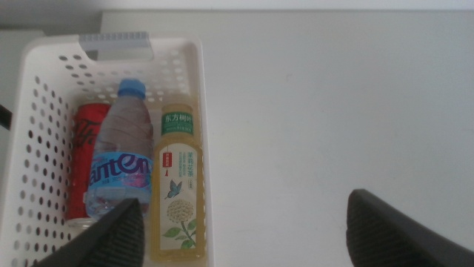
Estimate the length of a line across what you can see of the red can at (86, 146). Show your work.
True size ≈ 14.6 cm
Edges: (75, 226), (93, 103)
Size in the image = √((93 - 75)² + (226 - 103)²) = 124 px
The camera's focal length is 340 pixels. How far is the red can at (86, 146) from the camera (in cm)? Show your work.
Distance from the camera = focal length · true size / size in the image = 340 · 14.6 / 124 = 40.0 cm
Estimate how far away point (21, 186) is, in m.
0.30
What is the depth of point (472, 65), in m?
0.51
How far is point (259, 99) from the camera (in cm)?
48.6
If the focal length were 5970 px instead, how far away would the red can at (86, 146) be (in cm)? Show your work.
Distance from the camera = focal length · true size / size in the image = 5970 · 14.6 / 124 = 702.9 cm
